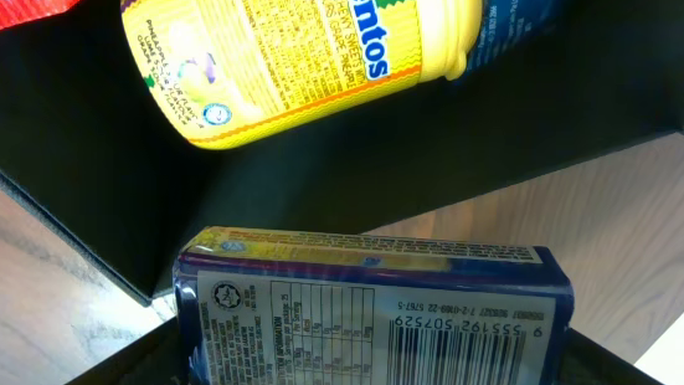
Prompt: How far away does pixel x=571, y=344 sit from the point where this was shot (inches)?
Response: It's about 2.8 in away.

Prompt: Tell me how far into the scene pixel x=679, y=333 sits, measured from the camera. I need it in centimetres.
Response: 50.5 cm, roughly.

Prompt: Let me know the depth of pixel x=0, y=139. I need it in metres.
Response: Its depth is about 0.086 m.

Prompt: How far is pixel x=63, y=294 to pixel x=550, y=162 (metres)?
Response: I'd say 0.257 m.

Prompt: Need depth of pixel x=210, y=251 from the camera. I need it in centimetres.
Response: Roughly 8.0 cm from the viewpoint.

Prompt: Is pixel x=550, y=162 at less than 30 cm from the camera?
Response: yes

